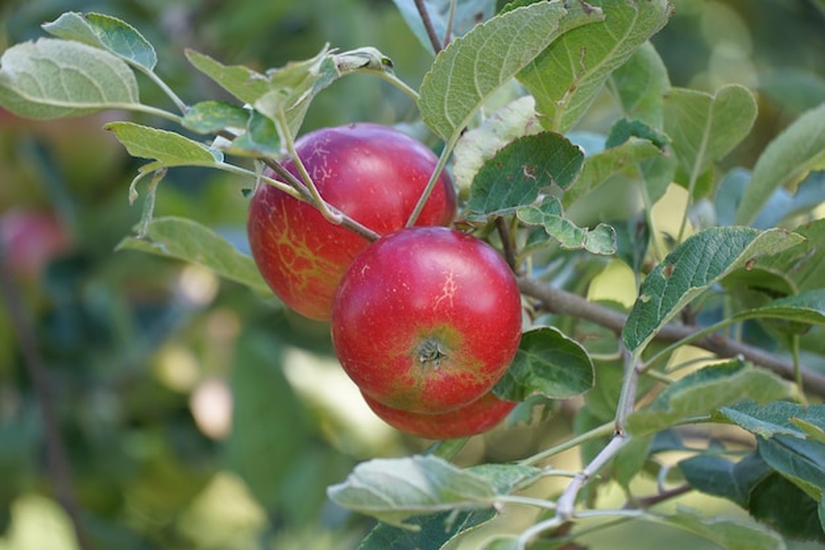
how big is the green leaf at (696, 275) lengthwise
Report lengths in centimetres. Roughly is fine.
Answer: I'd guess 6 centimeters.
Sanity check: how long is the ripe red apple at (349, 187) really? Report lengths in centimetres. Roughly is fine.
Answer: About 7 centimeters.
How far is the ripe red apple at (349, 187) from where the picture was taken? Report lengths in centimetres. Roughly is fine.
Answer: It's about 57 centimeters away.
